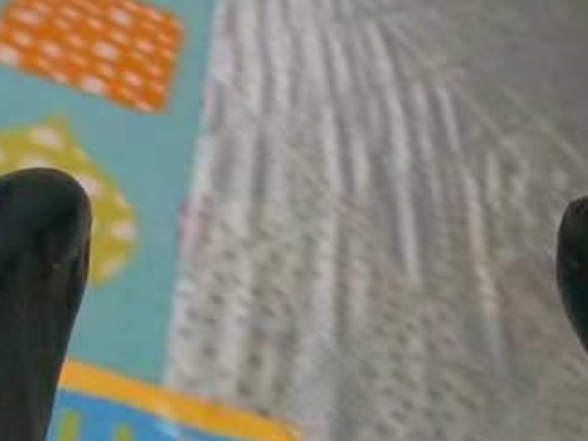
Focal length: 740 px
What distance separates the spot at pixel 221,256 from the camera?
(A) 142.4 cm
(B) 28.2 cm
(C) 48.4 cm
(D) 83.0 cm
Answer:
(C)
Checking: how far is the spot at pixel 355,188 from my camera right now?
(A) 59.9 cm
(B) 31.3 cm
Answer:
(A)
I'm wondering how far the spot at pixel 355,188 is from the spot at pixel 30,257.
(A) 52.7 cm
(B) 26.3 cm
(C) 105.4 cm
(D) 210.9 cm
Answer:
(A)
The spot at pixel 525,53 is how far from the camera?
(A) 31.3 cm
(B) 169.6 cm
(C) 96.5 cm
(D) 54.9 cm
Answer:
(C)
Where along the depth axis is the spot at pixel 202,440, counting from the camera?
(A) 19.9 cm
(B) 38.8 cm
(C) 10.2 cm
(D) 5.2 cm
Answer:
(B)
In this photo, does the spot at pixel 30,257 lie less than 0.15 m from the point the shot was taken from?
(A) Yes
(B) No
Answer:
(A)
